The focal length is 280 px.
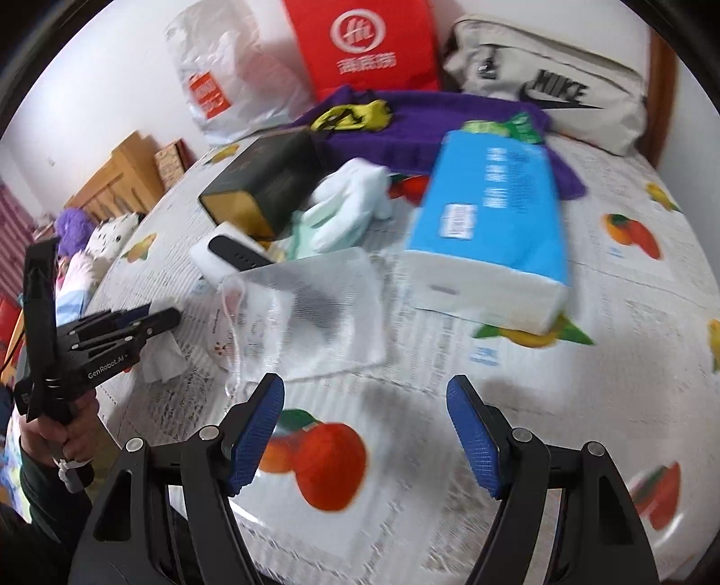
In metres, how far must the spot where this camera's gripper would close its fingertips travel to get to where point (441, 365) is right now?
0.050

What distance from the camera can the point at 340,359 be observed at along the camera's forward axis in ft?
0.557

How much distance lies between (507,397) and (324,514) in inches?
4.82

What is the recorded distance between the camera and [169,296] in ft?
0.789

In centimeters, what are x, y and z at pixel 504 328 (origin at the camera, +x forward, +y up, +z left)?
(15.9, -1.4, -8.7)

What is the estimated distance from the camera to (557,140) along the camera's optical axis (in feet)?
0.902

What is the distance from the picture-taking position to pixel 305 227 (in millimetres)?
231

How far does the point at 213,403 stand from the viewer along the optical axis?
0.168 metres

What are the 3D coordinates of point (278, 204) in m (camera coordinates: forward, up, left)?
(0.233, 0.092, 0.080)

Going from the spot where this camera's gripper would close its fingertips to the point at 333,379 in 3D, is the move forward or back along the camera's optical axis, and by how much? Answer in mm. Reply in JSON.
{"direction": "forward", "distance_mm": 35}

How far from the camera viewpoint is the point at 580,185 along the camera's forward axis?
0.204 meters

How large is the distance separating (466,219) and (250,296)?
0.147 metres

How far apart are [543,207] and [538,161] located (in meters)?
0.062

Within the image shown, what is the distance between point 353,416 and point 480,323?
3.77 inches

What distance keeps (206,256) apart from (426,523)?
242 mm

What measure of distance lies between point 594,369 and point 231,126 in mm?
626

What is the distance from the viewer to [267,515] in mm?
123

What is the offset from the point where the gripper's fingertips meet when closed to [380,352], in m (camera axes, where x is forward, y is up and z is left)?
(0.038, 0.008, -0.008)

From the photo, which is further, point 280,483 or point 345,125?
point 345,125

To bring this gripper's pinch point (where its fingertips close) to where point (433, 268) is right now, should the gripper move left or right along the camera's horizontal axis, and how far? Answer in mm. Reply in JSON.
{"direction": "right", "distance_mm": 34}

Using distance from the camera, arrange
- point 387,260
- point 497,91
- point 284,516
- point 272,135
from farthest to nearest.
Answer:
point 497,91 > point 272,135 > point 387,260 > point 284,516

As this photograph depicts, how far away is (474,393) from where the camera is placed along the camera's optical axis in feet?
0.314

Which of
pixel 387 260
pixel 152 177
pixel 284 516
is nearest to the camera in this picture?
pixel 284 516

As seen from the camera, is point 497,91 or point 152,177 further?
point 152,177

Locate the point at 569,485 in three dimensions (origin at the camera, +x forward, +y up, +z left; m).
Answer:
(0.052, -0.053, -0.060)

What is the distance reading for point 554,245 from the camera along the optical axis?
0.119 metres

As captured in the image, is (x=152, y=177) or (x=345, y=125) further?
(x=152, y=177)
